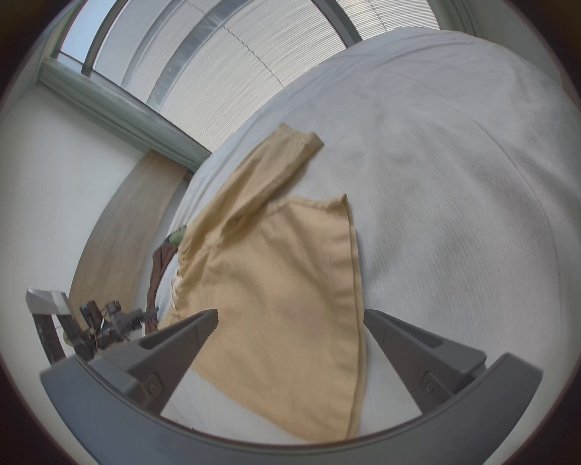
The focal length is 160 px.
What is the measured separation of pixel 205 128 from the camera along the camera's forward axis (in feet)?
3.43

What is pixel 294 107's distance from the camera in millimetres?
398

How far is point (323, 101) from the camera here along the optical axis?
0.30 metres

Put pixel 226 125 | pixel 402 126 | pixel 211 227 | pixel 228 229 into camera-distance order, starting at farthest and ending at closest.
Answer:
pixel 226 125 > pixel 211 227 > pixel 228 229 > pixel 402 126

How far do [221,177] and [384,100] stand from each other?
529mm

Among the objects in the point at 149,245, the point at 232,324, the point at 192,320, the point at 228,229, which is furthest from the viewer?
the point at 149,245

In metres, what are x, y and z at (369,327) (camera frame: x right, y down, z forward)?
(0.050, 0.059, 0.082)

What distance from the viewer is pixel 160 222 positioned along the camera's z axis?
0.93 m

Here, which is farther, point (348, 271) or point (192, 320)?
point (348, 271)

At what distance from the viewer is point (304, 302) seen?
5.68 inches

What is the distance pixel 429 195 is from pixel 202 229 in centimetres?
41.8

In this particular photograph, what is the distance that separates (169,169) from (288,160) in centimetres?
137.0

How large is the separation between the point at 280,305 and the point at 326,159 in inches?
7.66

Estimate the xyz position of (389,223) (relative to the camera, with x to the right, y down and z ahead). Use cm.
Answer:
(8.5, -0.7, 12.0)

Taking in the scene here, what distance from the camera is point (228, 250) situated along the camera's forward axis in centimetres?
26.1

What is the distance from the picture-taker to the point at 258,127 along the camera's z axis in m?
0.54

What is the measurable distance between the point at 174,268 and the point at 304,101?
0.64 metres

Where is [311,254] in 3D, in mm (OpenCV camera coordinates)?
(22, 23, 158)

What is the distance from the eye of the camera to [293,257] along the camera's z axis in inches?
6.89

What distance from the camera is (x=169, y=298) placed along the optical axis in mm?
389

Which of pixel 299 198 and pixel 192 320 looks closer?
pixel 192 320

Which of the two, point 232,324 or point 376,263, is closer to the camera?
point 376,263

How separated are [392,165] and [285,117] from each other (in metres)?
0.39
